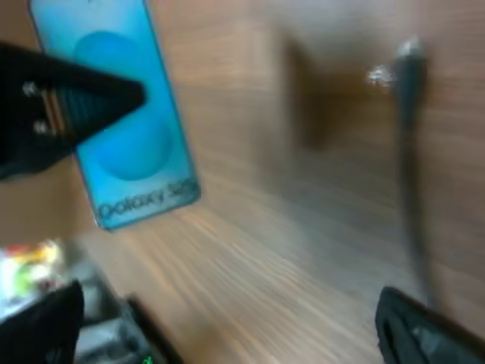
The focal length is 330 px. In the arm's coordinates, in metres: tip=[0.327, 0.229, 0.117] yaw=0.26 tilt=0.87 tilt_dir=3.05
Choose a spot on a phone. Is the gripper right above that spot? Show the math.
Phone: at (95, 31)
Going straight down, the gripper lands at: (403, 221)
Error right in the image ≈ -0.142 m
Error up in the image ≈ 0.106 m
Image right, in the arm's axes = (cos(yaw), sin(yaw)) = (cos(0.26), sin(0.26)) = (0.966, 0.257)
Image up, in the arm's axes = (-sin(yaw), cos(yaw)) = (-0.257, 0.966)
Move = error right × image right + error up × image up = -0.142 × (0.966, 0.257) + 0.106 × (-0.257, 0.966) = (-0.164, 0.066) m
Goal = tip + move = (0.327, 0.229) + (-0.164, 0.066) = (0.163, 0.295) m
Length of the move = √((-0.164)² + 0.066²) = 0.177 m
Lined up (within 0.02 m)? 0.177 ≥ 0.02, so no
